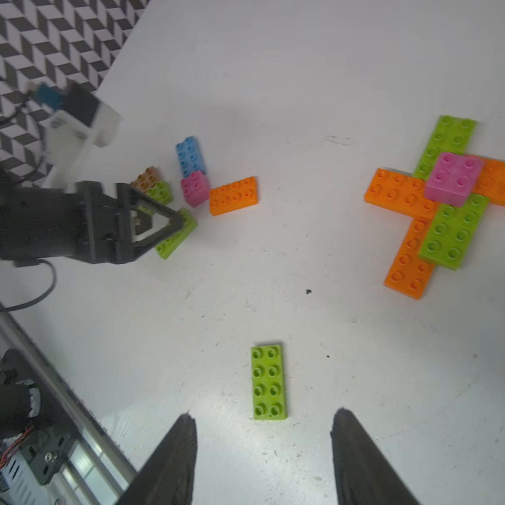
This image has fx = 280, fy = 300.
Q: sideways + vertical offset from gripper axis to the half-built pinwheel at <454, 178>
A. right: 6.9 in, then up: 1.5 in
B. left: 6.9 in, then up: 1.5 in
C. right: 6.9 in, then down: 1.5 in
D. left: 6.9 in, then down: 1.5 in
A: A
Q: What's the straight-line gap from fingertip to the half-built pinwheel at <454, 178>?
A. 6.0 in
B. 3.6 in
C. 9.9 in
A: C
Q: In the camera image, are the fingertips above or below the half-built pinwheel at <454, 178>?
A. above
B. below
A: B
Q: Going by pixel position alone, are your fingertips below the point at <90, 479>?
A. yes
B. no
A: B
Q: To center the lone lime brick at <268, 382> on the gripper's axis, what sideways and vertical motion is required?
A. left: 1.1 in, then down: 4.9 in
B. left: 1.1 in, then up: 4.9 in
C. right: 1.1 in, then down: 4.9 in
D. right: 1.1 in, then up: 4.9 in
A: C
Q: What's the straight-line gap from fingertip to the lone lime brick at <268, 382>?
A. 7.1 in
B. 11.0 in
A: A
